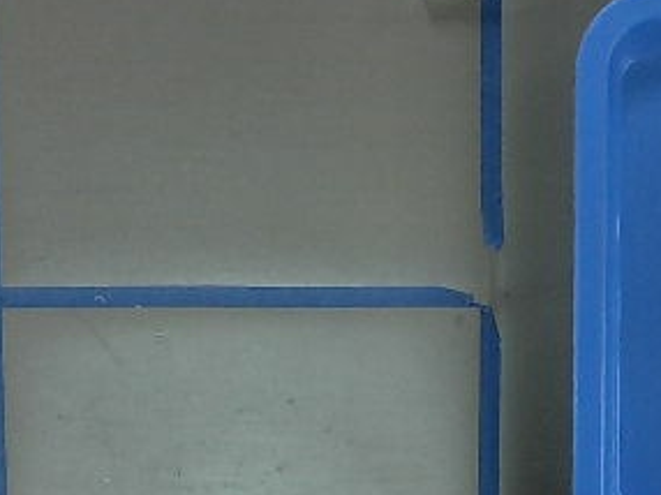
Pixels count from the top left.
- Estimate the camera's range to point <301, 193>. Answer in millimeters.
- Around 518 millimeters
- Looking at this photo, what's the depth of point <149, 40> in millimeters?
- Around 526 millimeters
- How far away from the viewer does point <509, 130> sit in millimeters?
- Around 507 millimeters
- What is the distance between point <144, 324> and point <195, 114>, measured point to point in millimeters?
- Around 104 millimeters
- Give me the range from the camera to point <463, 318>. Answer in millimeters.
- Around 509 millimeters
